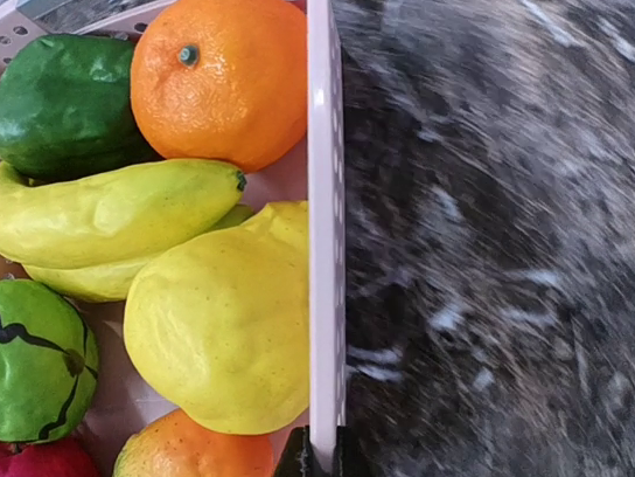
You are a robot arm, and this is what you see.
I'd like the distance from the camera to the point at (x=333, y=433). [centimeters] 8cm
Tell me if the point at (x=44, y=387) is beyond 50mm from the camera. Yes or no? yes
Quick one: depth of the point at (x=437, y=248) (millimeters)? 159mm
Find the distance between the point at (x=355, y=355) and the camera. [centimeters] 16cm
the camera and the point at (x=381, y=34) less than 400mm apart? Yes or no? yes
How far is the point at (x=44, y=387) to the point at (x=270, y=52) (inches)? 6in
